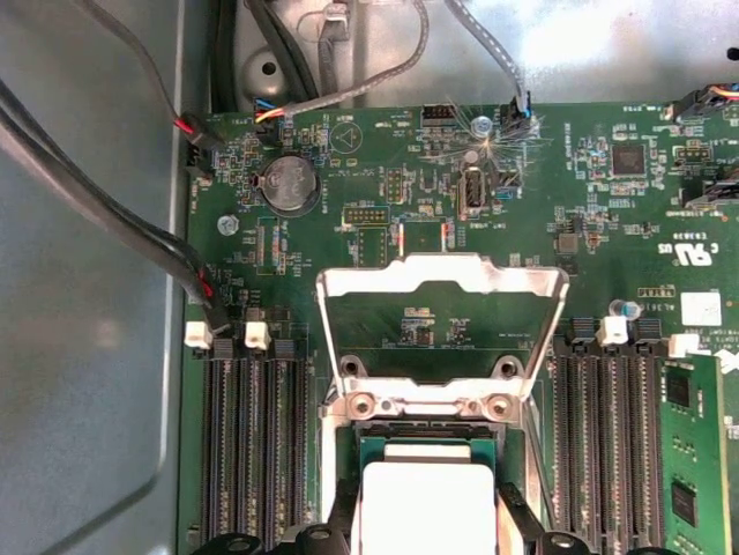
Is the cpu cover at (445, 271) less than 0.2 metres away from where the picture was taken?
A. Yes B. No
A
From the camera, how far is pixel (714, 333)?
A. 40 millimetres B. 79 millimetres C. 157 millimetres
C
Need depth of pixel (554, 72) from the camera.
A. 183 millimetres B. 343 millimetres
A
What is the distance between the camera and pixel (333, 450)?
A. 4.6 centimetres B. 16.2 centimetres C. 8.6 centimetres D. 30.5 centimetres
B
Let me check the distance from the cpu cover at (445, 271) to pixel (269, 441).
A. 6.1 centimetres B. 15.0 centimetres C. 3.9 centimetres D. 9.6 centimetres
D
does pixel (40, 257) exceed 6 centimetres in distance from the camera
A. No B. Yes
B
